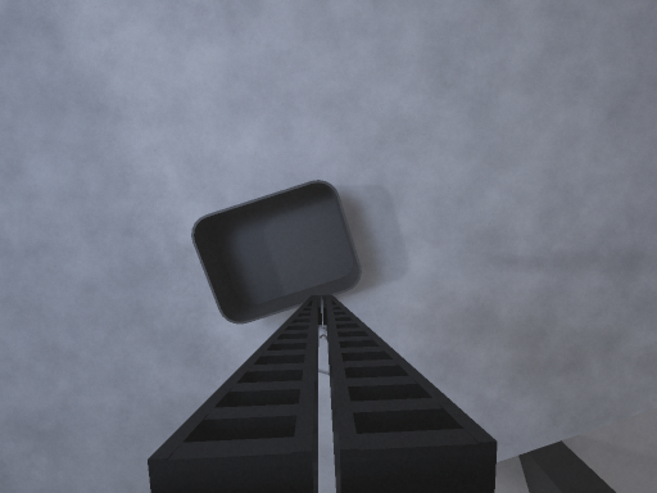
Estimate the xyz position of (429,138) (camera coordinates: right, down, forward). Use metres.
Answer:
(0.122, -0.132, 0.317)

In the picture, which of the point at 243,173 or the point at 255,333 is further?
the point at 255,333

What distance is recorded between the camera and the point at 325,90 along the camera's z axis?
12.06 inches

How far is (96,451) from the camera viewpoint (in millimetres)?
354

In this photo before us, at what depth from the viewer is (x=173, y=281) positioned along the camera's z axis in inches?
12.94

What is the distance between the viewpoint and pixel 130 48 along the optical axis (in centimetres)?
29.5

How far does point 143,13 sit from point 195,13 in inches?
2.28

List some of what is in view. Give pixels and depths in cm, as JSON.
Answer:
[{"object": "bin", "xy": [277, 252], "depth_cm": 32.5}]

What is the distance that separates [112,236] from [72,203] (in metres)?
0.06

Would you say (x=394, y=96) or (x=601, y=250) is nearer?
(x=394, y=96)

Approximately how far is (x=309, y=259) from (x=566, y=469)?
1.44 m

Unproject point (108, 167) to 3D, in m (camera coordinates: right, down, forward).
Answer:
(-0.262, -0.094, 0.309)

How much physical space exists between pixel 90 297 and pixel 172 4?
359 mm

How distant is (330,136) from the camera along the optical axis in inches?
12.32

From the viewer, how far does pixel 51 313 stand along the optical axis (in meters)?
0.33

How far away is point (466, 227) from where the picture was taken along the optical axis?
1.088 ft

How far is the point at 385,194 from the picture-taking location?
1.061 ft
